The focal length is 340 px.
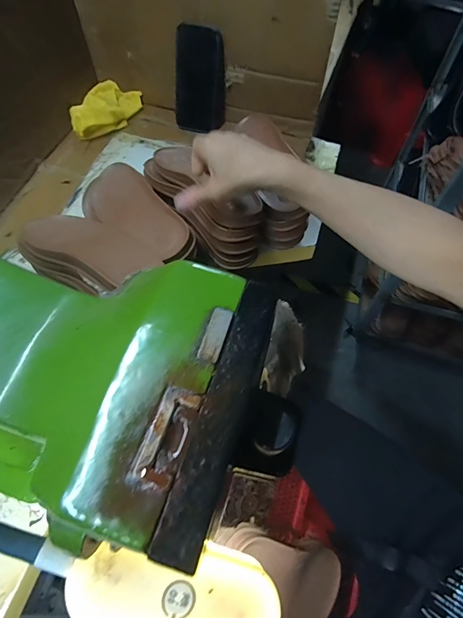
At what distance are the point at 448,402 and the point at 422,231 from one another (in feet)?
3.516

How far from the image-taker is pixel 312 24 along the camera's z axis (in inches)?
21.37

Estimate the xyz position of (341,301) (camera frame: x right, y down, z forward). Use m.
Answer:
(0.460, -0.033, 1.422)

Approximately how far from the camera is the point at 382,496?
21.77 inches

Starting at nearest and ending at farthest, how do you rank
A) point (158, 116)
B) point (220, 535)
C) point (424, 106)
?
point (220, 535), point (158, 116), point (424, 106)

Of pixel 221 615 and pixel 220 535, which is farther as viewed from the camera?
pixel 220 535

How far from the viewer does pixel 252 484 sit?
1029mm

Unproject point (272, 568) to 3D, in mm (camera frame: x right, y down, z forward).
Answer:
(39, 248, 325)

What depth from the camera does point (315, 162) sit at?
665 mm

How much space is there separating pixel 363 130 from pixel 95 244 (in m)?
1.853

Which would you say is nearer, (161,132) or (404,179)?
(161,132)

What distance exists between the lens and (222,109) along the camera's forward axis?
0.688 metres

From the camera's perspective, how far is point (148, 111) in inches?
28.91

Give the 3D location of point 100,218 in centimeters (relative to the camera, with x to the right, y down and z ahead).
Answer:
(-20.1, -13.9, 52.1)

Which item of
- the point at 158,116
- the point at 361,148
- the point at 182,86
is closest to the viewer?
the point at 182,86

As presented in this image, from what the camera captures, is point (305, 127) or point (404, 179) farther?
point (404, 179)

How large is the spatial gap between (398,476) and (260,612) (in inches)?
20.91

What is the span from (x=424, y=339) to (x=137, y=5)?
1092 millimetres

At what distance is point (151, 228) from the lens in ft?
1.544

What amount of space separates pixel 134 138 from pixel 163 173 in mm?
236

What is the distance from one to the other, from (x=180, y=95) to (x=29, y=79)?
26.4cm

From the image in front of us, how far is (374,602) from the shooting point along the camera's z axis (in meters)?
0.430

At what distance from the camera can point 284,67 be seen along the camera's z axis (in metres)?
0.615
